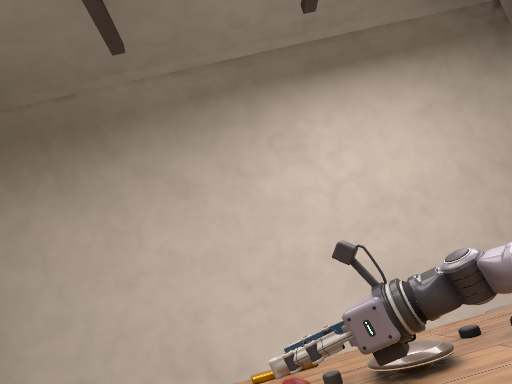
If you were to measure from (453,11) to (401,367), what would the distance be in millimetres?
7606

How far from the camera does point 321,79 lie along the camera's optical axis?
6635mm

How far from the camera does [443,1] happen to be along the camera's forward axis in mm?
6624

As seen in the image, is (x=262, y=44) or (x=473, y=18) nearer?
(x=262, y=44)

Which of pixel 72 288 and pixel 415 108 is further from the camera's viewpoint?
pixel 415 108

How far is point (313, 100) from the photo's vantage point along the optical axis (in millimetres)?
6548

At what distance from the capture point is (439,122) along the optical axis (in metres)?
6.49

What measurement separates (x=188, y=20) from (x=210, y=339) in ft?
13.42

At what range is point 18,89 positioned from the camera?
6.02 m

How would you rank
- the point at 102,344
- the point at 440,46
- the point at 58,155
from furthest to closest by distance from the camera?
1. the point at 440,46
2. the point at 58,155
3. the point at 102,344

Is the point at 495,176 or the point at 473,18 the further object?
the point at 473,18

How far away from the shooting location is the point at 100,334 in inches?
223.95

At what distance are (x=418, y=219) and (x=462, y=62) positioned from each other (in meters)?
2.61

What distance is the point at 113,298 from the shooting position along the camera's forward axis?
5802 millimetres

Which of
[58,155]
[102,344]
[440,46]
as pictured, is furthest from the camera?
[440,46]

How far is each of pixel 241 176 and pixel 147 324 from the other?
7.715 feet

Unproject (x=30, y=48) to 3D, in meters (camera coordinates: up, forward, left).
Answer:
(1.732, 5.296, 2.722)

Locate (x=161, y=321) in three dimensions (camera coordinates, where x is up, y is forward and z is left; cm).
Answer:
(-169.3, 573.8, 123.6)

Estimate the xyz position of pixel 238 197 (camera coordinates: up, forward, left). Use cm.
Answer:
(-7.7, 616.4, 24.6)

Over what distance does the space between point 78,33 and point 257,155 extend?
2763 millimetres

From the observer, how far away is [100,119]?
643.0 cm

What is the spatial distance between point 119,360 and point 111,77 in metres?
3.88

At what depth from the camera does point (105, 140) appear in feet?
20.83
